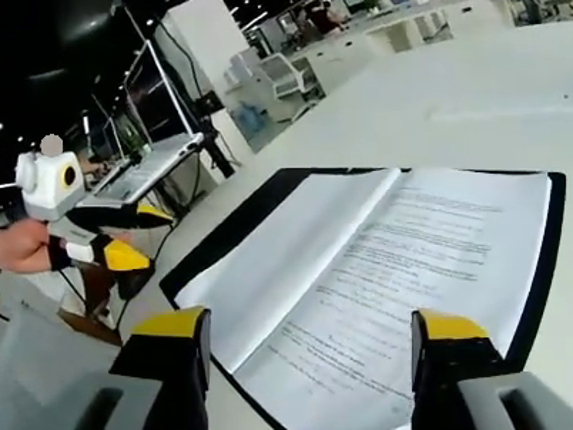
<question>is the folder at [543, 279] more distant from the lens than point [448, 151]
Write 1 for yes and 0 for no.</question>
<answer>0</answer>
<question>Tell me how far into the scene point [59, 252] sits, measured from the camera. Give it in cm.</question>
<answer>about 27.7 centimeters</answer>
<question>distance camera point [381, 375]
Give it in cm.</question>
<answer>about 17.6 centimeters</answer>
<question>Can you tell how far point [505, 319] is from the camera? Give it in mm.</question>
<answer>about 152 millimeters</answer>
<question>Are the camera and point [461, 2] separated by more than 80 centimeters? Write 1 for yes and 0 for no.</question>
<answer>1</answer>
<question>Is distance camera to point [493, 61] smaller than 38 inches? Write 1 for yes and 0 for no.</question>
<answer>1</answer>
